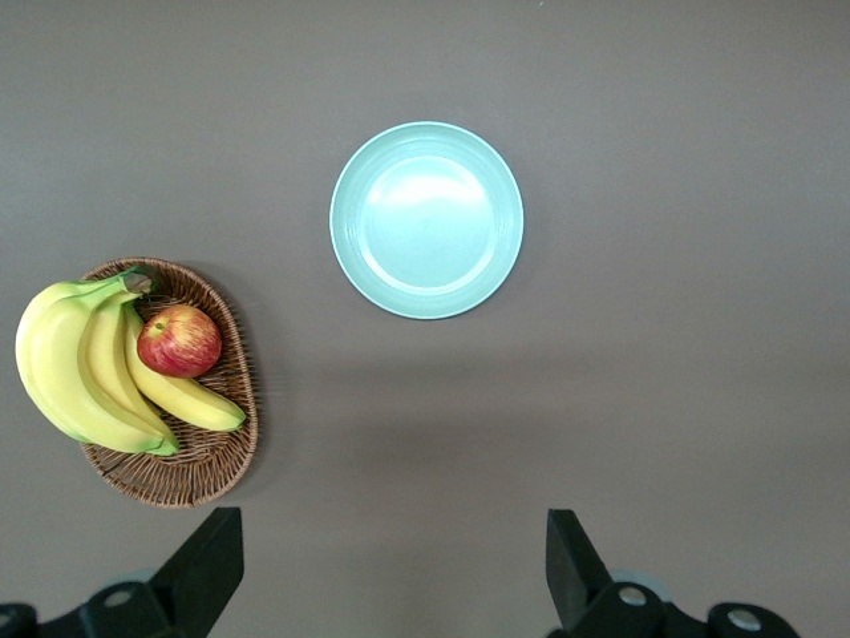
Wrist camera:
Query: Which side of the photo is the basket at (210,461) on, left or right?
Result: left
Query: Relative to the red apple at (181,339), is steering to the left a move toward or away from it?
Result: toward
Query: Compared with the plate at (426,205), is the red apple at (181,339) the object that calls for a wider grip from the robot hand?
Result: no
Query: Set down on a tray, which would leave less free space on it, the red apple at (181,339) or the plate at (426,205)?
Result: the plate
